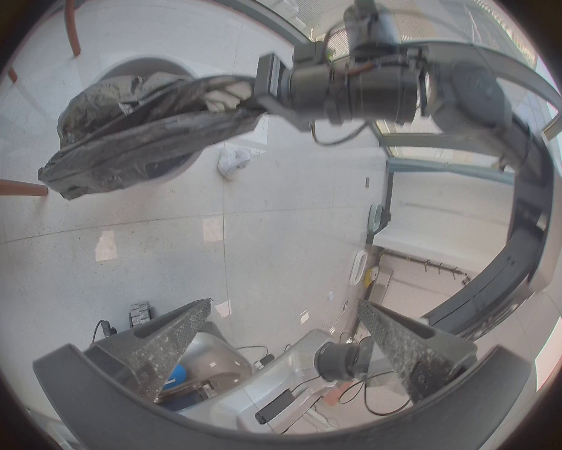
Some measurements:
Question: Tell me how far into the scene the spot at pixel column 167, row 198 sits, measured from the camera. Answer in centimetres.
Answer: 39.0 centimetres.

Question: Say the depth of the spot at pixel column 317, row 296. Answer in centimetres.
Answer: 122.2 centimetres.

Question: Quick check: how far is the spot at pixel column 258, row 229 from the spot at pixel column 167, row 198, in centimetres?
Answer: 37.2 centimetres.

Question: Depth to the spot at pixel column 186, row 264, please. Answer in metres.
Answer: 0.464 metres.

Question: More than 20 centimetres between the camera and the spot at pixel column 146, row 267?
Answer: Yes.

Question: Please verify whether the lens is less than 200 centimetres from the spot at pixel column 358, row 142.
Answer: Yes.

